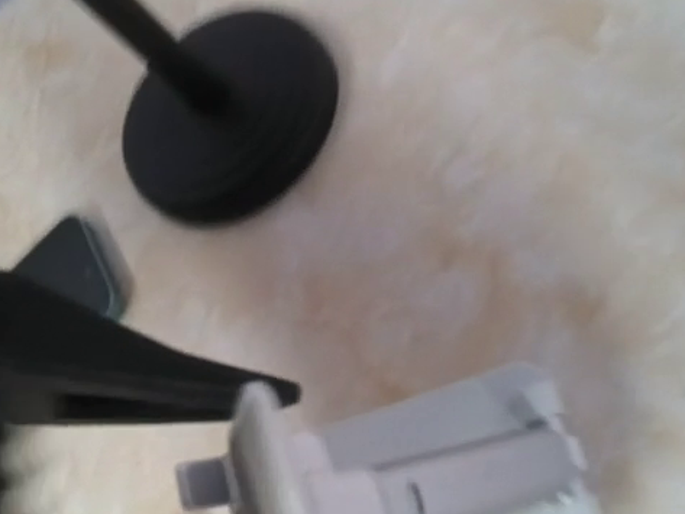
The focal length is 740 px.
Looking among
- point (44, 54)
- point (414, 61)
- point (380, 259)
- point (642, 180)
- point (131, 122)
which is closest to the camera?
point (642, 180)

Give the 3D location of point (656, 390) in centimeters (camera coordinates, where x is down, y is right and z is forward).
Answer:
(4.4, 10.4, 23.3)

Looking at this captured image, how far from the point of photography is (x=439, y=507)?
168 mm

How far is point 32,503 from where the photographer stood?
31.5 centimetres

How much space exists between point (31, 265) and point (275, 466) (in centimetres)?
26.0

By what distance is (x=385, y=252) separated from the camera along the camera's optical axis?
0.952 feet

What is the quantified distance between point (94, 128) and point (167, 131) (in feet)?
0.237

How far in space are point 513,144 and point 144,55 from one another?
0.503ft

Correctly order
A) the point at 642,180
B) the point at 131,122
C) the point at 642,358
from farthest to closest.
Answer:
the point at 131,122 > the point at 642,180 > the point at 642,358

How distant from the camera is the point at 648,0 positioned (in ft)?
0.923

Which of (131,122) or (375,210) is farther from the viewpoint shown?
(131,122)

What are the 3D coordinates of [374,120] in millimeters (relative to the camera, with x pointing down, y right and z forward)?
(-58, 14, 314)

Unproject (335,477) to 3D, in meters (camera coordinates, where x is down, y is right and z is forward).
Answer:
(0.048, -0.001, 0.158)

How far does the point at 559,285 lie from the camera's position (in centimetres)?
25.8

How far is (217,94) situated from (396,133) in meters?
0.084

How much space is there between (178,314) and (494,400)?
158 millimetres

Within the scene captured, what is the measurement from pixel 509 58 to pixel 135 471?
0.234m

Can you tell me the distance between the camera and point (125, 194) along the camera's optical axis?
35.9 cm

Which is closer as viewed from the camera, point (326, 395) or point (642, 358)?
point (642, 358)

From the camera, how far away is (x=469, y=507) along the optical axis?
0.568ft

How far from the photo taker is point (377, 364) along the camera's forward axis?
0.903 ft

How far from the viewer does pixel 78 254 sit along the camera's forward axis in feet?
1.125

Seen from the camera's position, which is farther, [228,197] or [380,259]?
[228,197]
